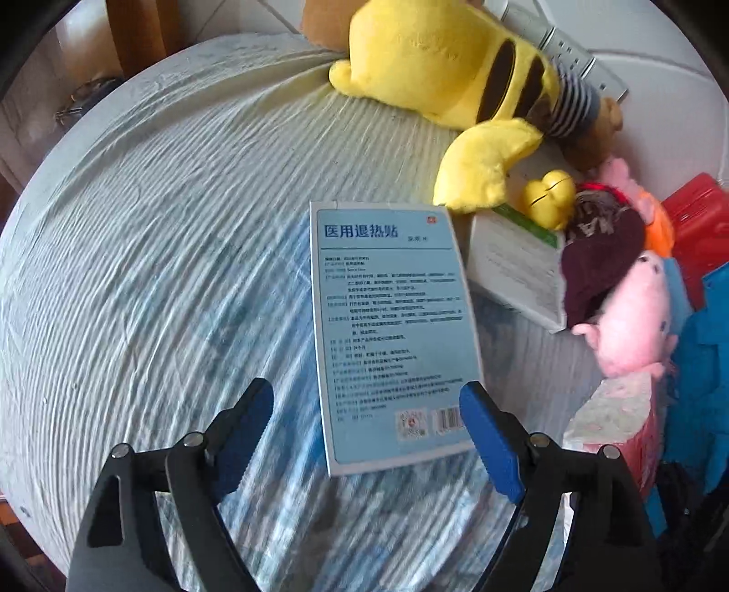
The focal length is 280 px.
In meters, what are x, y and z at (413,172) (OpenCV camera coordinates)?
(0.044, -0.117, 0.221)

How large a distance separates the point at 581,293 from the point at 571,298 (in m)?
0.01

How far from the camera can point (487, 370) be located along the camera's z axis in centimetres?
17.7

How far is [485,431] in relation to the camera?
86 millimetres

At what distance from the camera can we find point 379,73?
17.9 centimetres

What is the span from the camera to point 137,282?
15.5 cm

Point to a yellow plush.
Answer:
(438, 59)

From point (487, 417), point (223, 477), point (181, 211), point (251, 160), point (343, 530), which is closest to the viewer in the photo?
point (223, 477)

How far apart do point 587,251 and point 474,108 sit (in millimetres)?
154

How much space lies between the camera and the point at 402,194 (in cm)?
21.0

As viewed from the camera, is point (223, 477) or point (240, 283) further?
point (240, 283)

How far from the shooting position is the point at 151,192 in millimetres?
177

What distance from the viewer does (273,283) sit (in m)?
0.17

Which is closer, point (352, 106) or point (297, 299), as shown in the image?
point (297, 299)

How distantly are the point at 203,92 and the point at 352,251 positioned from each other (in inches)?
11.44

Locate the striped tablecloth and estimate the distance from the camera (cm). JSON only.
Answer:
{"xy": [160, 273], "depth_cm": 16.0}

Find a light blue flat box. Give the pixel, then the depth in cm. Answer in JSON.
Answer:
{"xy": [392, 328], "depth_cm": 15.5}

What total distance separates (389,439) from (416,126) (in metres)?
0.28

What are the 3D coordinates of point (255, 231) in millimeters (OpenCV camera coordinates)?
(-75, -53, 181)

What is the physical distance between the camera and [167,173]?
18.5 centimetres
